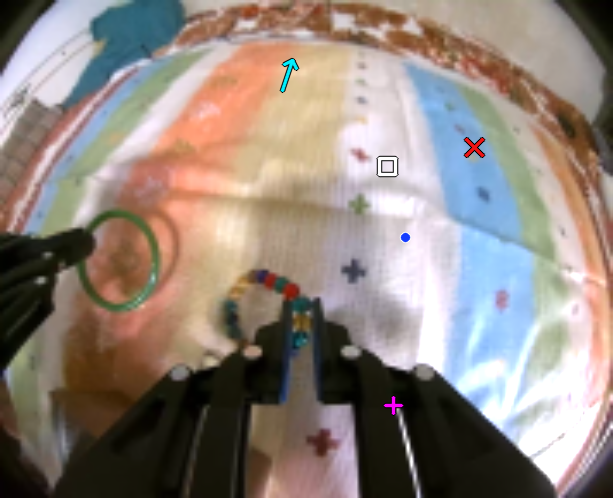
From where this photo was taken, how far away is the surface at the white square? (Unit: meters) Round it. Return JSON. {"result_m": 0.20}
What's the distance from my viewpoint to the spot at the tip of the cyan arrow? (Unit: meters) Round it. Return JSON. {"result_m": 0.29}
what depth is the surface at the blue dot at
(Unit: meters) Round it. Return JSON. {"result_m": 0.16}
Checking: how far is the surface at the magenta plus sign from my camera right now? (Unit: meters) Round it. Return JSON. {"result_m": 0.05}
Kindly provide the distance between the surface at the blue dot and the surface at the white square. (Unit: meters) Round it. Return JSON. {"result_m": 0.07}
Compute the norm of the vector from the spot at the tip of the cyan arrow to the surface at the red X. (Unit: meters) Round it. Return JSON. {"result_m": 0.30}
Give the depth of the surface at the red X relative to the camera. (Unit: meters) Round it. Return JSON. {"result_m": 0.22}
